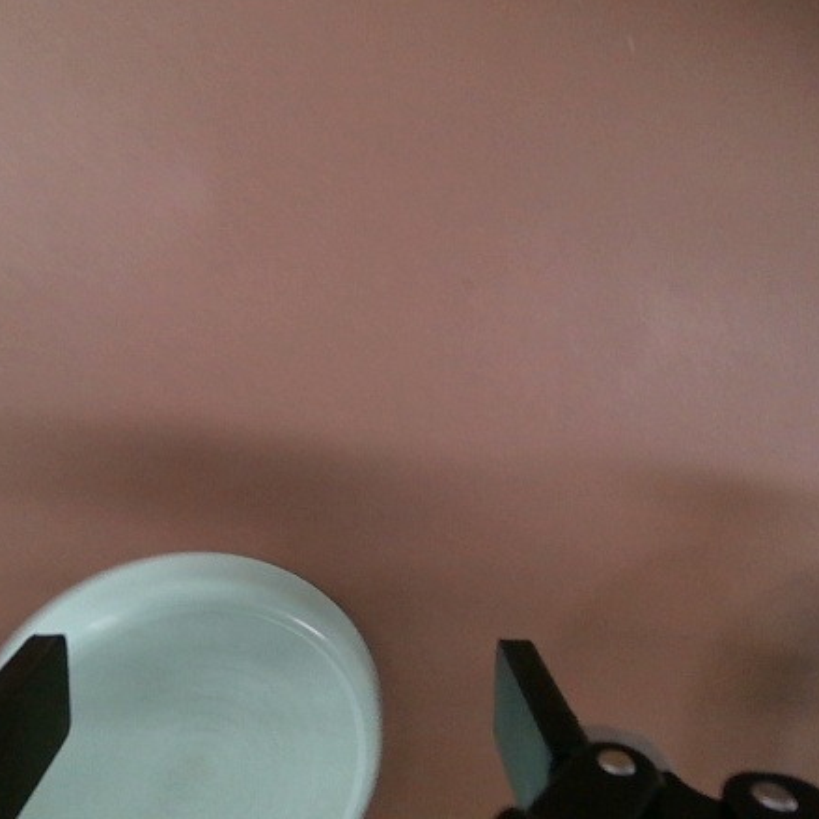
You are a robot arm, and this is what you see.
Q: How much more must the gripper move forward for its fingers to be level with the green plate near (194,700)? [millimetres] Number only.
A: 113
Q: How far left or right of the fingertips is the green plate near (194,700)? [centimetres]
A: left 4.2
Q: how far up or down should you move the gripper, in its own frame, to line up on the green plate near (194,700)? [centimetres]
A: down 7.4
